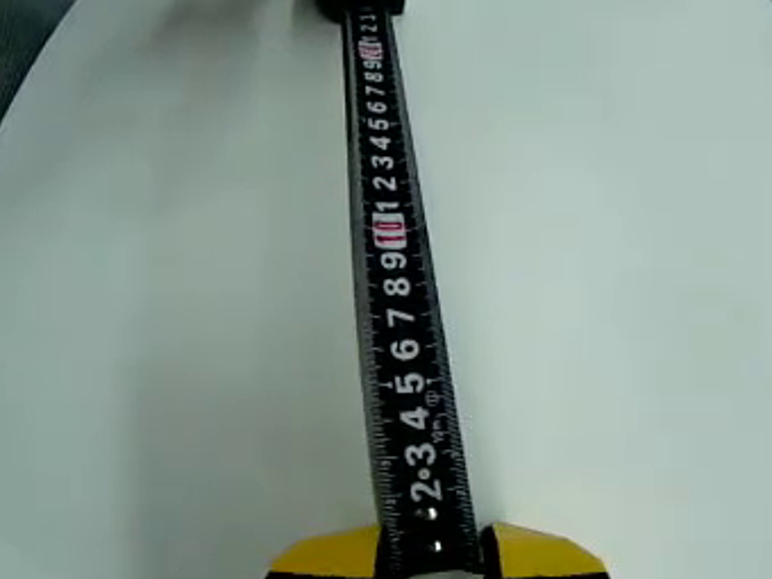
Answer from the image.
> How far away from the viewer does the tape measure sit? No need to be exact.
approximately 12 centimeters
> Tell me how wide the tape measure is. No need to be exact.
approximately 2 centimeters
